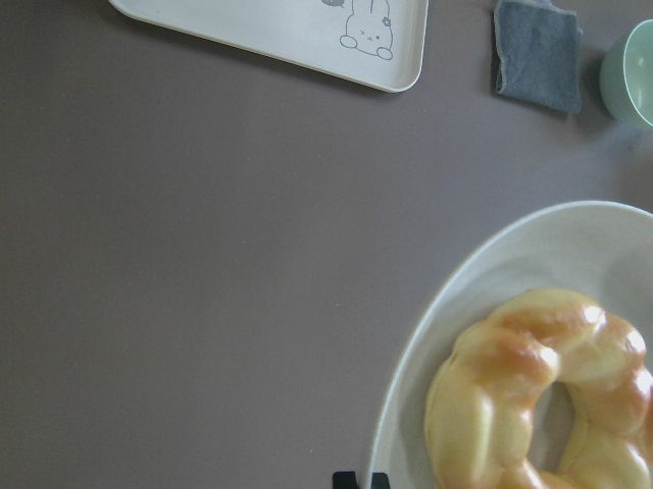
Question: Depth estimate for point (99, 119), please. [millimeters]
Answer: 385 millimeters

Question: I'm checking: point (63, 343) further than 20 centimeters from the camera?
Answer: Yes

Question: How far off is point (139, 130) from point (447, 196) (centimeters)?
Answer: 31.4 centimeters

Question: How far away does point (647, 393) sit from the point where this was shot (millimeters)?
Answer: 183 millimeters

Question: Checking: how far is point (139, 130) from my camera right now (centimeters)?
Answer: 39.7 centimeters

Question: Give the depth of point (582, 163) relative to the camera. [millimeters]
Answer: 596 millimeters

